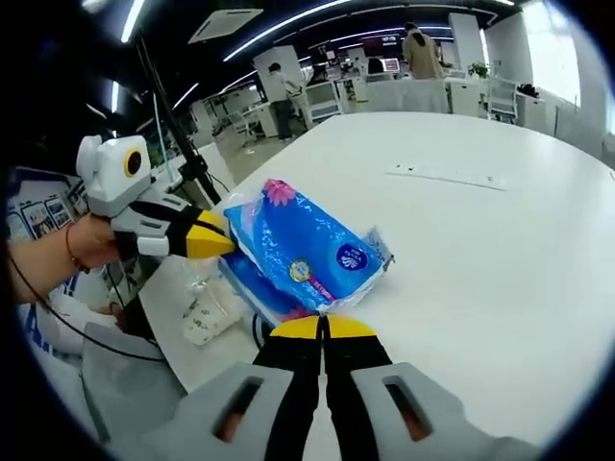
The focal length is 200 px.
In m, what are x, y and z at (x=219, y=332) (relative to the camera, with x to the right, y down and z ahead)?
(-0.142, 0.156, 0.234)

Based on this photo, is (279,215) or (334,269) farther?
(279,215)

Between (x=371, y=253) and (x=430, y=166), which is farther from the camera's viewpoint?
(x=430, y=166)

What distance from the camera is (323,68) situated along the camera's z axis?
2.57m

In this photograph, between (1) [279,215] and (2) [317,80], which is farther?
(2) [317,80]

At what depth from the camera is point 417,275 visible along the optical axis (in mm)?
244

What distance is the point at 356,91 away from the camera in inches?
176.62

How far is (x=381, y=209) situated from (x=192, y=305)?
0.35 metres

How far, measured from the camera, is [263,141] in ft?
13.12

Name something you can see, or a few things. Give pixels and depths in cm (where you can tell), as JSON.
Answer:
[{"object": "crumpled clear plastic bag", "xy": [207, 312]}, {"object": "wrap", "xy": [303, 252], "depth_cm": 15.7}]

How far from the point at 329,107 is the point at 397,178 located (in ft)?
8.61

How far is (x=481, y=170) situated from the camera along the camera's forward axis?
35.5cm

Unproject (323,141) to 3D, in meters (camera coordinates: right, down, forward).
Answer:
(0.017, -0.310, 0.721)

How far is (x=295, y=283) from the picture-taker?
0.15 meters

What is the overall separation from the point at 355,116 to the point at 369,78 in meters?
1.90

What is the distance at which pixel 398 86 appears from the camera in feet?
2.79

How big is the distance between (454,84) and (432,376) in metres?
3.15

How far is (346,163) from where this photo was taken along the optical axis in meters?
0.53
